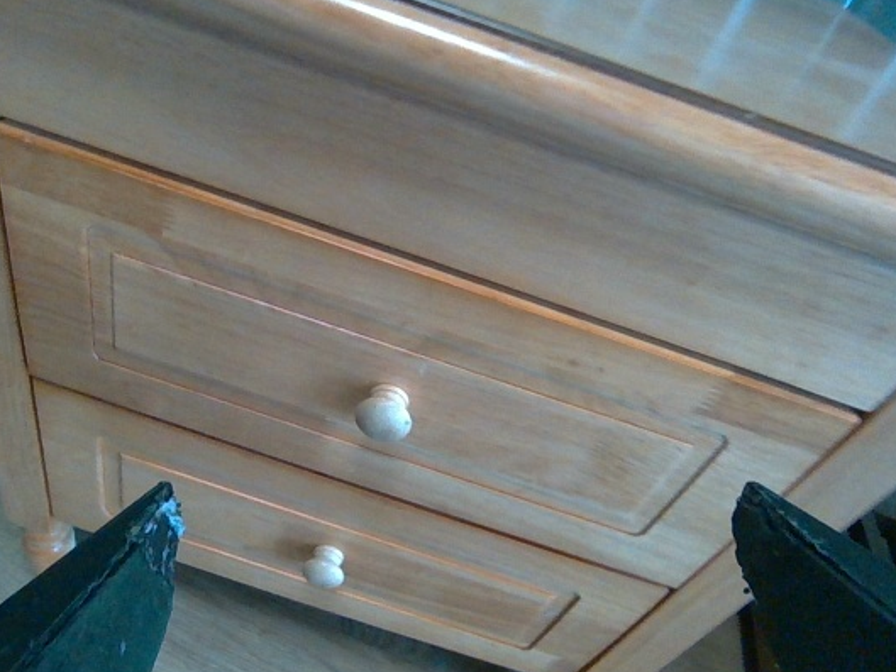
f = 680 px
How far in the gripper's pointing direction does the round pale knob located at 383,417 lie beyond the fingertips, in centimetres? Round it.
16
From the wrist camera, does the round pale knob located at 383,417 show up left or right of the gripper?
left
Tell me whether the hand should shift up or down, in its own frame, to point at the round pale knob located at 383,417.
down
